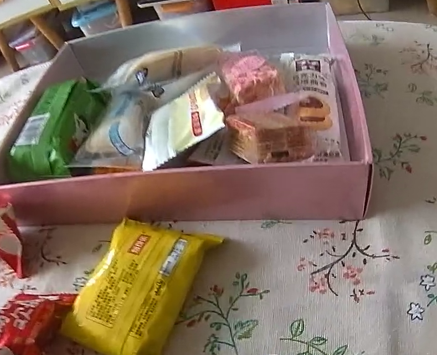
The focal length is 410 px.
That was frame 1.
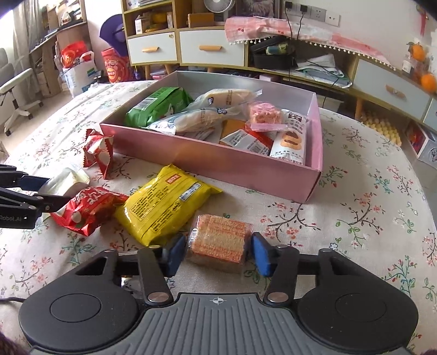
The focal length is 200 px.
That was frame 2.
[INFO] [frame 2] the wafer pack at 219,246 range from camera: 0.124 metres
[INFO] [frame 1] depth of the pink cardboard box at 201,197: 0.233 metres
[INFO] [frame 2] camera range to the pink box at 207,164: 0.197 metres
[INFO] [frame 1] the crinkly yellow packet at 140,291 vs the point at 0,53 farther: the point at 0,53
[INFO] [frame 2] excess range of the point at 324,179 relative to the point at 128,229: 0.052 metres
